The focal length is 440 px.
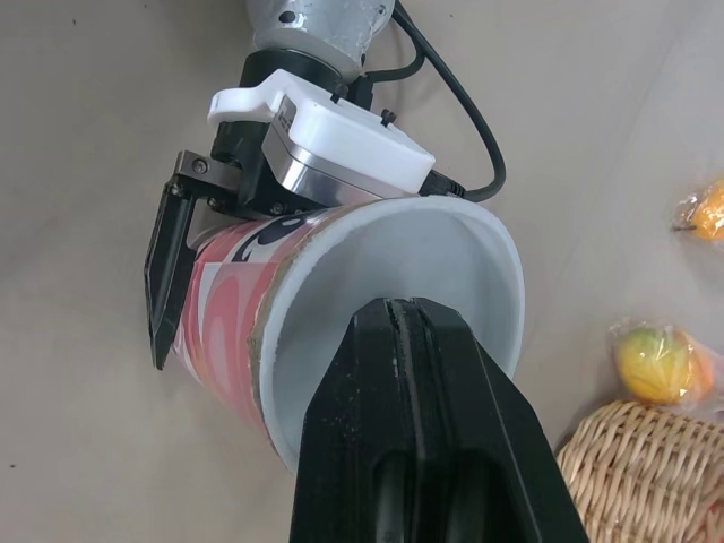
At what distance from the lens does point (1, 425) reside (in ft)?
0.604

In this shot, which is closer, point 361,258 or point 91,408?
point 361,258

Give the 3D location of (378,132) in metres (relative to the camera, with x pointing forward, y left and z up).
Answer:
(0.131, -0.004, 0.041)

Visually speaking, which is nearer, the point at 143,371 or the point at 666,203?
the point at 143,371

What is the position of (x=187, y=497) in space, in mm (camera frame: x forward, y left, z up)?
(219, 89, -112)

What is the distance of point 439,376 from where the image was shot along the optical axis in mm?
66

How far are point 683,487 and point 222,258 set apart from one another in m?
0.344

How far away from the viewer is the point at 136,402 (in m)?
0.209

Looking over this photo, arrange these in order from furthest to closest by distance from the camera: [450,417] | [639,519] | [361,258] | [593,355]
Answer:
[593,355] > [639,519] > [361,258] > [450,417]

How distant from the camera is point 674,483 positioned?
303mm

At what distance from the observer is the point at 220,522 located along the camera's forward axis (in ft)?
0.744

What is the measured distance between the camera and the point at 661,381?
1.187ft

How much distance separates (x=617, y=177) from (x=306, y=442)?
1.392ft

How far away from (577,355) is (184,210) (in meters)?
0.331

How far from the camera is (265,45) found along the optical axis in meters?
0.190

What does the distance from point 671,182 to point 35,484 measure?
548mm

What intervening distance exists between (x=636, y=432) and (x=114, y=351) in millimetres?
368

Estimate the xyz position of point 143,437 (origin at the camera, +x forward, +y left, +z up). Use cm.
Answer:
(21.0, 10.6, -7.8)

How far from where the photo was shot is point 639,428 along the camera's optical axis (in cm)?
34.8

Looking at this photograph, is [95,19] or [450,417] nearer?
[450,417]

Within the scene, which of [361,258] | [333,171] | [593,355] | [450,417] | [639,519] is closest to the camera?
[450,417]

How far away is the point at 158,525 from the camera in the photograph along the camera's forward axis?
0.698 ft

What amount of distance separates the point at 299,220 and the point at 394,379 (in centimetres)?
6.0
